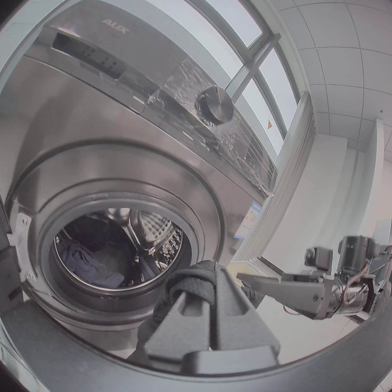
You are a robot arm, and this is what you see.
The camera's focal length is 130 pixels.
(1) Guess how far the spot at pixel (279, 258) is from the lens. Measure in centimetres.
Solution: Roughly 192.9 cm
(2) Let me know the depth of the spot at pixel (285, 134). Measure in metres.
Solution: Roughly 1.605 m
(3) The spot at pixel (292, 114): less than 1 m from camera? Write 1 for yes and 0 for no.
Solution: 0
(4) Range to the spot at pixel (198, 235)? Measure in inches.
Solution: Roughly 10.7 in
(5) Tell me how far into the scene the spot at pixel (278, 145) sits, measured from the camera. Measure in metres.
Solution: Roughly 1.662 m
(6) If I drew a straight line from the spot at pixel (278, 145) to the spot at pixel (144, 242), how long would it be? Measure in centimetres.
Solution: Roughly 206.0 cm
